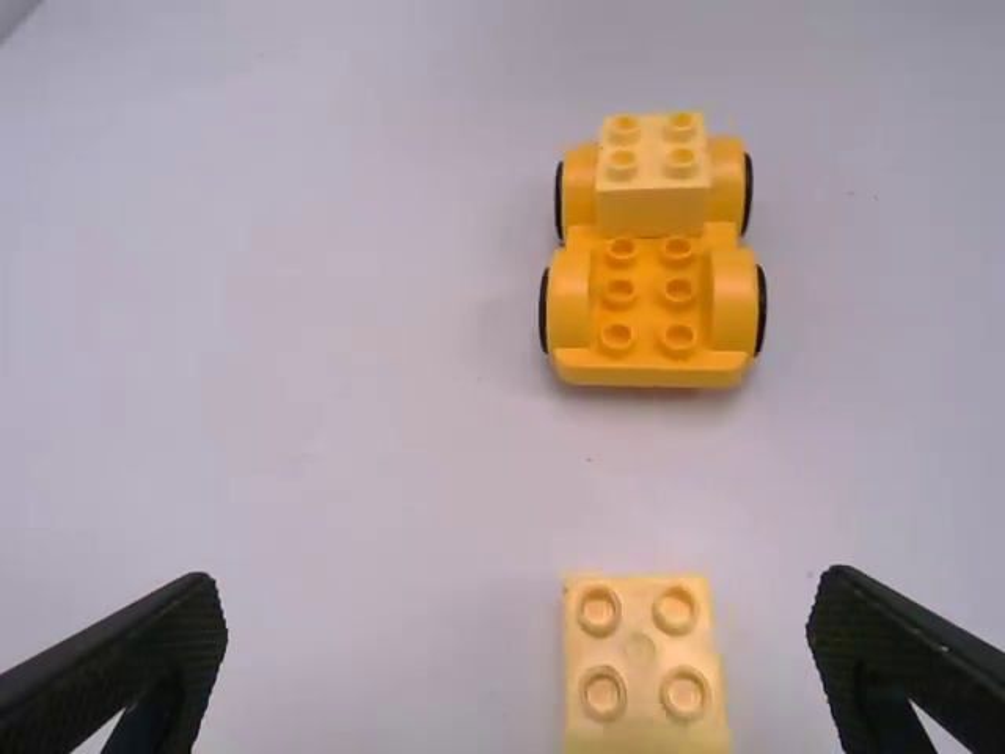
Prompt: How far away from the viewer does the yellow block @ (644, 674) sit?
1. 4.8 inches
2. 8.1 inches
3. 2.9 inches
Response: 1

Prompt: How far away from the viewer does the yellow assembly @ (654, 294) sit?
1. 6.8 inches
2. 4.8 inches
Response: 1

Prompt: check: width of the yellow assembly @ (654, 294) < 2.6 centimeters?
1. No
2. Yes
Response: 1

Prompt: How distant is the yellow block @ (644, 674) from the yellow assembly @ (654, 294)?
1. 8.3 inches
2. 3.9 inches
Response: 2

